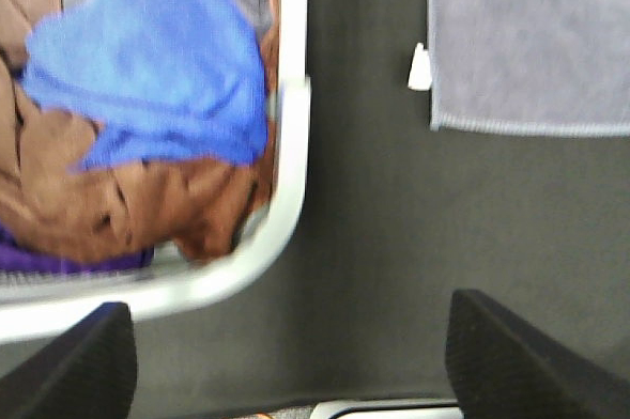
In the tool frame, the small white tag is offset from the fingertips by 10.2 centimeters right, 1.8 centimeters up and 29.0 centimeters forward.
